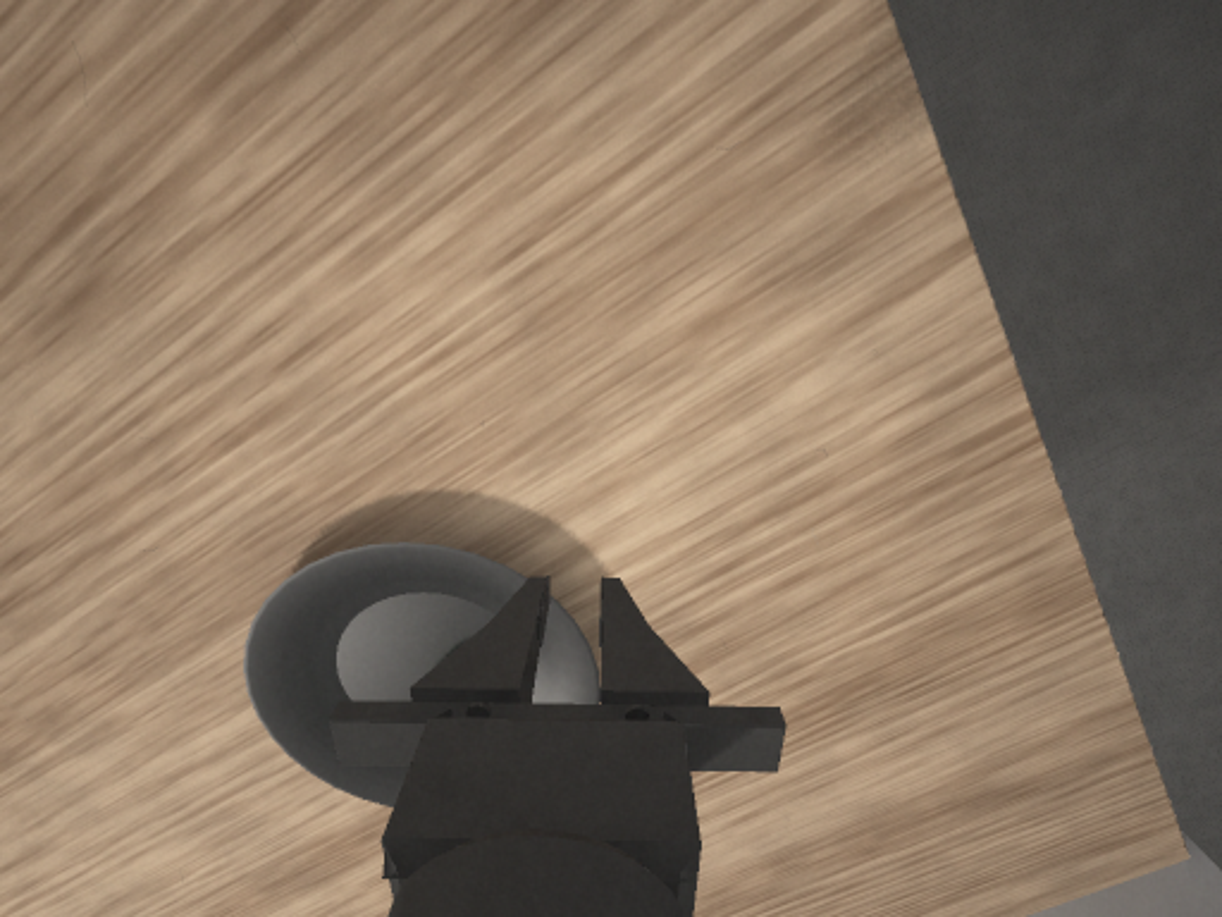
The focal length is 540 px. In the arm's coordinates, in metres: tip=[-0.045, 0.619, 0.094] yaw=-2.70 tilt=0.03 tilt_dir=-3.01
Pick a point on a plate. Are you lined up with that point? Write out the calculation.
Plate: at (385, 645)
Where the gripper would land: (585, 437)
Offset right in the image ≈ -0.130 m
Offset up in the image ≈ -0.143 m
Image right, in the arm's axes = (cos(yaw), sin(yaw)) = (cos(-2.70), sin(-2.70)) = (-0.904, -0.427)
Image up, in the arm's axes = (-sin(yaw), cos(yaw)) = (0.427, -0.904)
Move = offset right · image right + offset up · image up = -0.130 · (-0.904, -0.427) + (-0.143) · (0.427, -0.904) = (0.056, 0.185) m
New position = tip + move = (-0.045, 0.619) + (0.056, 0.185) = (0.011, 0.804) m
Length of the move = √(0.056² + 0.185²) = 0.193 m
Lined up (within 0.02 m)? 0.193 ≥ 0.02, so no
